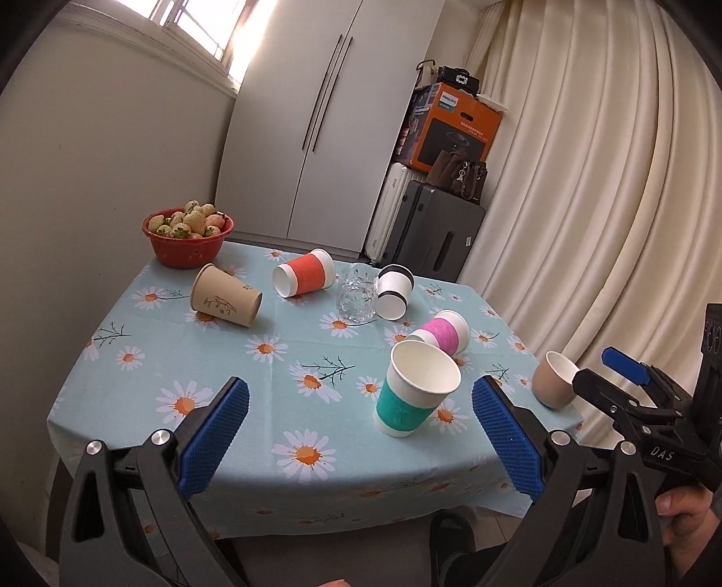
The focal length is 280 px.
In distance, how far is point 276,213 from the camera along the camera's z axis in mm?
1622

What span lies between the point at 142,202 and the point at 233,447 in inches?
35.52

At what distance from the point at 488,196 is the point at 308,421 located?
1503mm

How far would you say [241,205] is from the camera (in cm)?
153.8

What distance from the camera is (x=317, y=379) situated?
0.328 m

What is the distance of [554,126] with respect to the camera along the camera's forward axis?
862 mm

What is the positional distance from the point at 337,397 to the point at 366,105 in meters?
1.653

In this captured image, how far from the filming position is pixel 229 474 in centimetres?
19.1

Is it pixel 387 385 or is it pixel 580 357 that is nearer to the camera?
pixel 387 385

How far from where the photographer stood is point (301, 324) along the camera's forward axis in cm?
41.5

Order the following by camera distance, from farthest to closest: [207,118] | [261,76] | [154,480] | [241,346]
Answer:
1. [261,76]
2. [207,118]
3. [241,346]
4. [154,480]

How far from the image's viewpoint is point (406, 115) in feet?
4.834

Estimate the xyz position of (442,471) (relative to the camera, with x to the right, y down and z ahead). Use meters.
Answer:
(0.090, 0.190, 0.262)

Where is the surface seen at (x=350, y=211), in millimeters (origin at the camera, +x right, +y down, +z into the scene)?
(-73, -579, 1714)

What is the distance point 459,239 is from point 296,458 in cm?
137.9

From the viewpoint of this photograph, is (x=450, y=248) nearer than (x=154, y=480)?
No

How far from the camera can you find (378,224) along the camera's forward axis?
1714 millimetres
